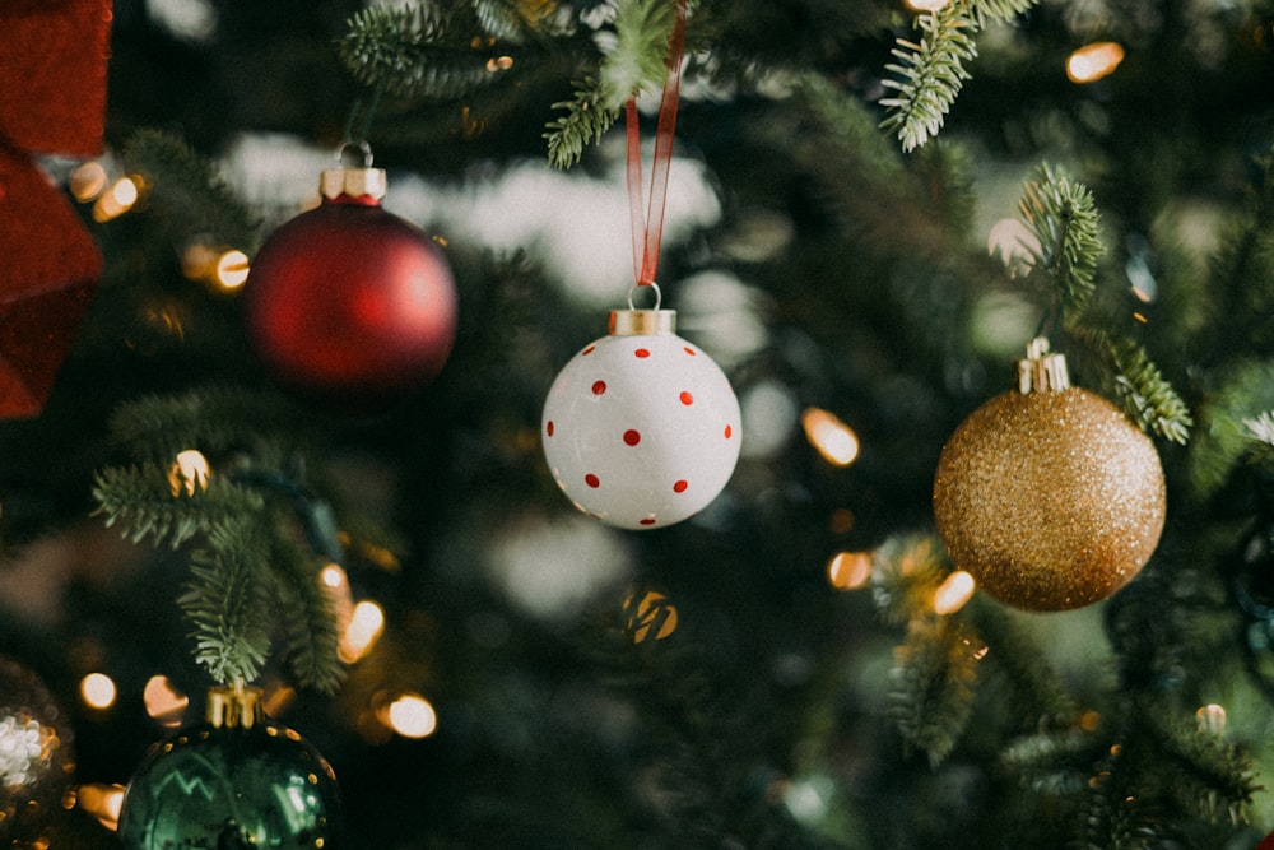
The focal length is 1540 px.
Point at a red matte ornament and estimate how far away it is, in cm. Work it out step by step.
Position in the image: (352, 298)
Endpoints: (336, 171), (362, 410)
Span in the image = sqrt((362 - 336)**2 + (410 - 171)**2) = 240 px
Actual span ~ 6.7 cm
Depth = focal length * actual span / span in the image = 1540 * 6.7 / 240 = 43.0 cm
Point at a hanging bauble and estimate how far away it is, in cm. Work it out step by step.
Position in the image: (1049, 492)
Endpoints: (1031, 344), (1069, 607)
Span in the image = sqrt((1069 - 1031)**2 + (607 - 344)**2) = 266 px
Actual span ~ 7.0 cm
Depth = focal length * actual span / span in the image = 1540 * 7.0 / 266 = 40.5 cm
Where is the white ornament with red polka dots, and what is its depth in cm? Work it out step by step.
Position in the image: (641, 425)
Endpoints: (638, 529), (644, 310)
Span in the image = sqrt((644 - 638)**2 + (529 - 310)**2) = 219 px
Actual span ~ 6.0 cm
Depth = focal length * actual span / span in the image = 1540 * 6.0 / 219 = 42.2 cm
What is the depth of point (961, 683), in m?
0.46
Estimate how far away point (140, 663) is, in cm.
56.6
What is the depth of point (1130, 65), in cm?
48.5
